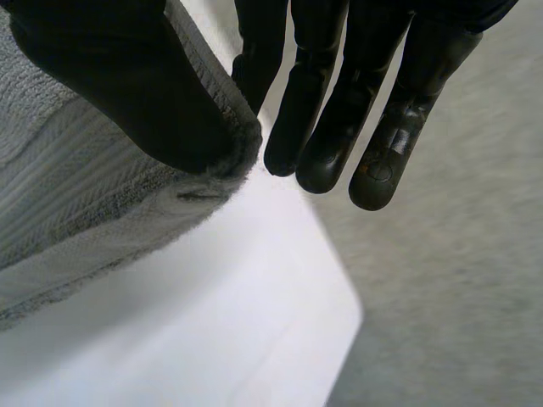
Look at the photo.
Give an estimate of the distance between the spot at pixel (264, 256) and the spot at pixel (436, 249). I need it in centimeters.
roughly 33.0 centimeters
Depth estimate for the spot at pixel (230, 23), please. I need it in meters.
roughly 0.705 meters
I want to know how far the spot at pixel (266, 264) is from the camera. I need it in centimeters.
roughly 52.4 centimeters
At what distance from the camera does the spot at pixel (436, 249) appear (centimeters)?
roughly 61.7 centimeters
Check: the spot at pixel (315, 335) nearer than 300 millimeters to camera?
no
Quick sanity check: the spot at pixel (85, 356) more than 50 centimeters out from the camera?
no
